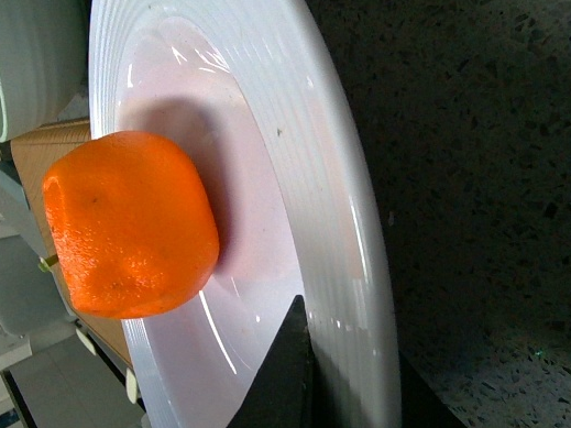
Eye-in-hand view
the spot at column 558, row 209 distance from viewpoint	88 millimeters
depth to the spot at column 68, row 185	138 millimeters
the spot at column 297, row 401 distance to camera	68 millimeters
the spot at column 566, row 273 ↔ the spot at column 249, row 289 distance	104 millimeters
